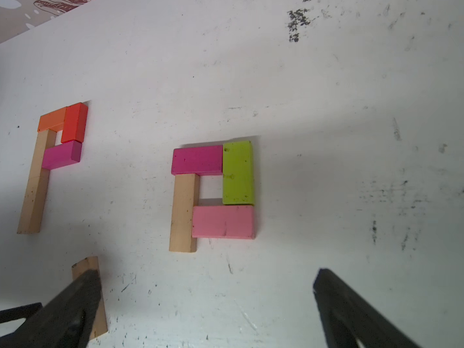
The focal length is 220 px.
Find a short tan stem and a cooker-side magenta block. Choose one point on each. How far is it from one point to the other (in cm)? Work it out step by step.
Short tan stem: pixel (183, 213), depth ≈ 22.8 cm
Cooker-side magenta block: pixel (61, 154), depth ≈ 32.2 cm
Gap in the image plane ≈ 19.8 cm
Depth gap = 32.2 − 22.8 = 9.4 cm
Straight-line distance = √(gap in the image plane² + depth gap²) = √(19.8² + 9.4²) = 21.9 cm
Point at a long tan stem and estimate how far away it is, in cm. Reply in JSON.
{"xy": [37, 186], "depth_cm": 32.0}
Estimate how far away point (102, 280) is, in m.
0.253
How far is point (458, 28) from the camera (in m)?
0.205
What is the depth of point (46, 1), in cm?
50.4
